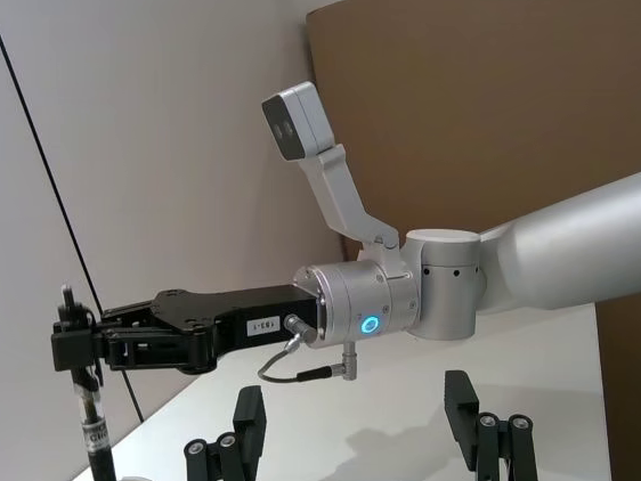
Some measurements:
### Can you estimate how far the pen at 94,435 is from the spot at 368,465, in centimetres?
That's roughly 27.1 centimetres.

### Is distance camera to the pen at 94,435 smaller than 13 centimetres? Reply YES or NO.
NO

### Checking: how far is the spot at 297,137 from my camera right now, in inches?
10.4 inches from the camera.

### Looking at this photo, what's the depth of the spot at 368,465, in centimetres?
Looks like 42.7 centimetres.

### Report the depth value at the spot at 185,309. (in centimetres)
26.3 centimetres.

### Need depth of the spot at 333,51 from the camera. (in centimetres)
It's 84.2 centimetres away.

